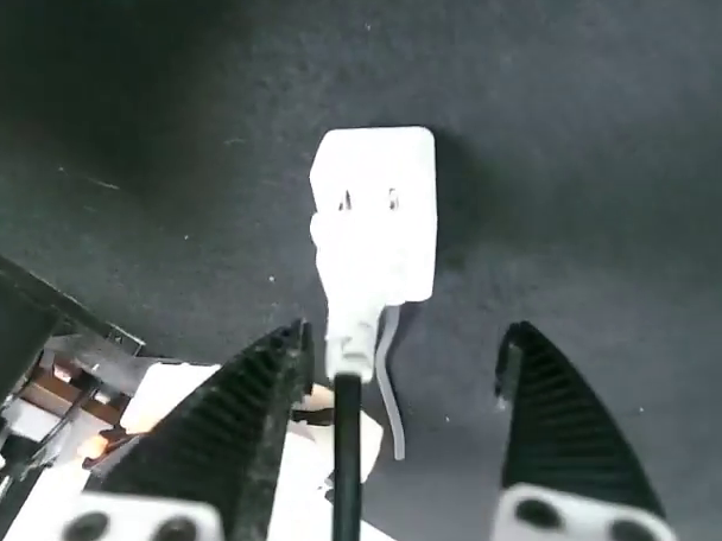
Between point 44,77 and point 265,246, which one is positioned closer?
point 44,77

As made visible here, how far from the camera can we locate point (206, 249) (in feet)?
0.62

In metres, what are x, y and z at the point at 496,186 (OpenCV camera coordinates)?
(0.038, -0.023, 0.150)

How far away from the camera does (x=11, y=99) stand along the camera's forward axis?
157 millimetres

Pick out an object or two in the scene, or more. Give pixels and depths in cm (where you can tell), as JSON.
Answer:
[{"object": "white two-prong plug", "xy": [350, 279], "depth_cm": 12.8}, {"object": "black cable", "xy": [344, 463]}]

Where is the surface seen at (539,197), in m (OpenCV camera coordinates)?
(0.050, -0.020, 0.150)

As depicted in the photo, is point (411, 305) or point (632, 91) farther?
point (411, 305)

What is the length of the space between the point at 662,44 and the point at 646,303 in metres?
0.09

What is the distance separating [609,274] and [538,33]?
0.08 meters

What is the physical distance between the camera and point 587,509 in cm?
7.7

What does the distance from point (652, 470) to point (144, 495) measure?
0.24 m

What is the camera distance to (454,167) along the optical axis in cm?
14.8

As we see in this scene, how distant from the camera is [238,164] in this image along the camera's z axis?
16.0cm

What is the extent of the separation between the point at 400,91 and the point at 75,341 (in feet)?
0.64

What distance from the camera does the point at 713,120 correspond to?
0.13 meters

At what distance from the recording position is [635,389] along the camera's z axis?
20.6cm

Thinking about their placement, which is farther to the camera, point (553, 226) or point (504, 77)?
point (553, 226)

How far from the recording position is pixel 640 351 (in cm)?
18.9
